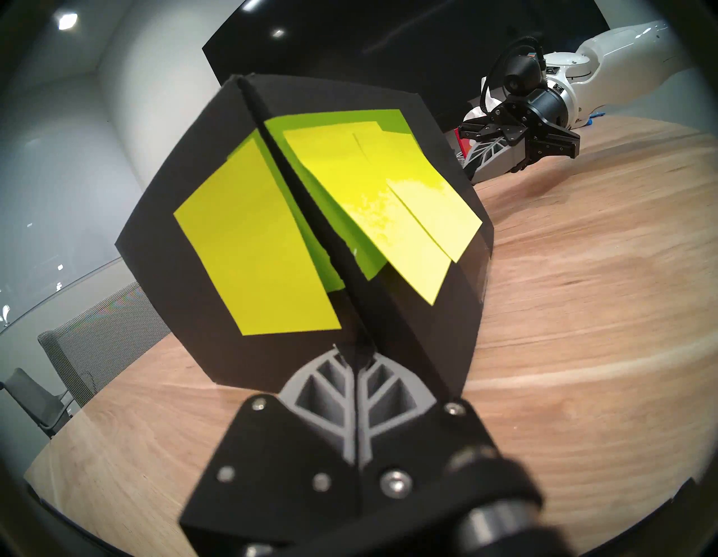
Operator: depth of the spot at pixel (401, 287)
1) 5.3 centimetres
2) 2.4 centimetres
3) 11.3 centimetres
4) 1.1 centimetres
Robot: 3) 11.3 centimetres
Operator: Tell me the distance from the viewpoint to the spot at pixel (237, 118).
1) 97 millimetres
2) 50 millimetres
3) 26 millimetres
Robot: 1) 97 millimetres
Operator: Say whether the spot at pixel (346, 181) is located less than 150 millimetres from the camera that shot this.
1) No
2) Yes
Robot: 2) Yes
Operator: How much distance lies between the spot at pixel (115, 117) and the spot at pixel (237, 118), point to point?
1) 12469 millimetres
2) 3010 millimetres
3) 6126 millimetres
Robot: 2) 3010 millimetres
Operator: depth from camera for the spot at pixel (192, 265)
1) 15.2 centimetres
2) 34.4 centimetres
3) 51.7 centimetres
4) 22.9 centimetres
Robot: 1) 15.2 centimetres
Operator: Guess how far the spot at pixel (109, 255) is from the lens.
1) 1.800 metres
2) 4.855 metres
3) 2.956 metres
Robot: 1) 1.800 metres
